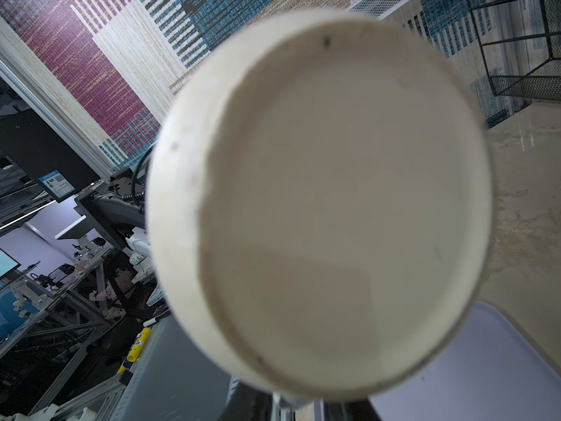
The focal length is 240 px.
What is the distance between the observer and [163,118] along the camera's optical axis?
2.081 feet

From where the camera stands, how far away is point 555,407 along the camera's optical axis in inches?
7.98

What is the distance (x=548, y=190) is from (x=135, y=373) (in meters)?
1.004

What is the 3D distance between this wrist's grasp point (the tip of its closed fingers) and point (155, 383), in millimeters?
685

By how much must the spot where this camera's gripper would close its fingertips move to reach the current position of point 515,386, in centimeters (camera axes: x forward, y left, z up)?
(13.3, -23.7, -12.1)

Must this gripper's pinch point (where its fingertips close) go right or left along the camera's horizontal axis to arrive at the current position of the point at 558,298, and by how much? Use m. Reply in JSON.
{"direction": "right", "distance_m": 0.322}

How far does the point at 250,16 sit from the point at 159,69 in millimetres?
247

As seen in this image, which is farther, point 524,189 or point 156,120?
point 156,120

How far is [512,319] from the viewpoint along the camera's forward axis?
0.268 meters

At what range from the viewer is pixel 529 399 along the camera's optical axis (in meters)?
0.216

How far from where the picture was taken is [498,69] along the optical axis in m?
0.553

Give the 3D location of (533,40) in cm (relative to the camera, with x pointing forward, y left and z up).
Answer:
(47.2, -55.7, 35.0)

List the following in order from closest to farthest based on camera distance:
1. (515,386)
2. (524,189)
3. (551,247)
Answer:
(515,386), (551,247), (524,189)

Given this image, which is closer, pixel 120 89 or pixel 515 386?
pixel 515 386

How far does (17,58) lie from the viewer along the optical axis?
0.584 m

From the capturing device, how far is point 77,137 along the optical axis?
25.35 inches

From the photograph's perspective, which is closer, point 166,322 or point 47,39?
point 47,39

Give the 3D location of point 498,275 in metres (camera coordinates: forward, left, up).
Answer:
(0.310, -0.308, -0.085)

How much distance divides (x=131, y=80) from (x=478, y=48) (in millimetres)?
853

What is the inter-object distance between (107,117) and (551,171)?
95.4cm

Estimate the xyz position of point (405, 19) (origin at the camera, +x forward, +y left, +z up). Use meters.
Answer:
(0.527, -0.293, 0.418)

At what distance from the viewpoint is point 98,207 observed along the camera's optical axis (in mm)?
411

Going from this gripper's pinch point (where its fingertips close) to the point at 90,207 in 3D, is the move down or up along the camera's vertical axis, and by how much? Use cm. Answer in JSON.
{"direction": "up", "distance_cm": 5.4}

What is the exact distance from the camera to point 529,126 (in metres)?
0.476

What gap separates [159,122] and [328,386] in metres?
0.710

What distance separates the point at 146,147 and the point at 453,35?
2.704 ft

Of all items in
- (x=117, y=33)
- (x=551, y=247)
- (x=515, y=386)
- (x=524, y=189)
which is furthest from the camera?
(x=117, y=33)
